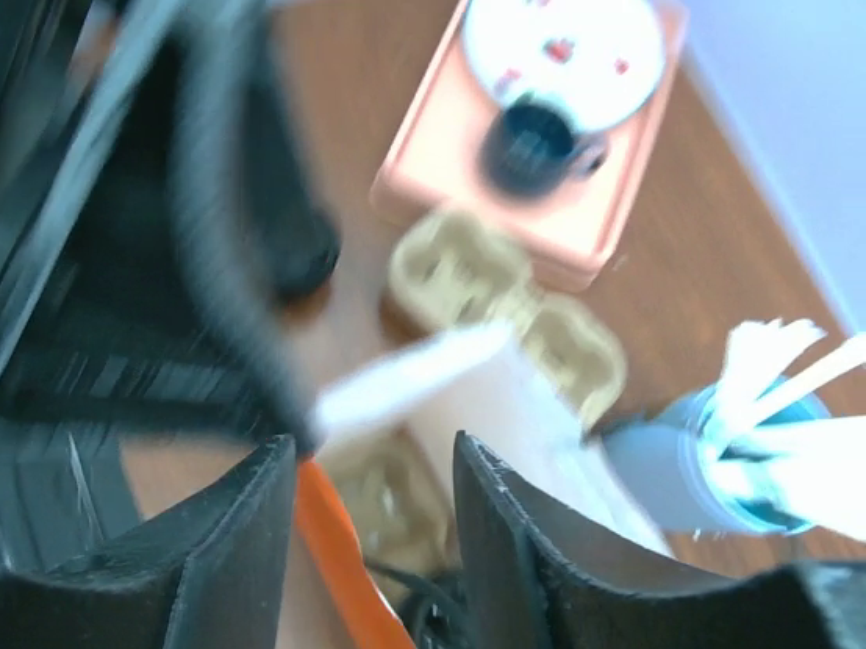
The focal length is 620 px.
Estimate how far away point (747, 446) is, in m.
0.452
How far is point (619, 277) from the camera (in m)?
0.604
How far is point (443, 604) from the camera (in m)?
0.387
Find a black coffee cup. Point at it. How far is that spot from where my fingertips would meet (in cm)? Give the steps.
Where the fingertips would meet: at (372, 446), depth ≈ 14.9 cm
Black coffee cup: at (530, 152), depth ≈ 56.3 cm
Forward = object depth - fingertip depth = 56.3 - 14.9 = 41.4 cm
Right of the fingertips ≈ 14.2 cm
Down from the fingertips ≈ -22.0 cm
Total distance = √(forward² + right² + down²) = √(41.4² + 14.2² + (-22.0)²) = 49.0 cm
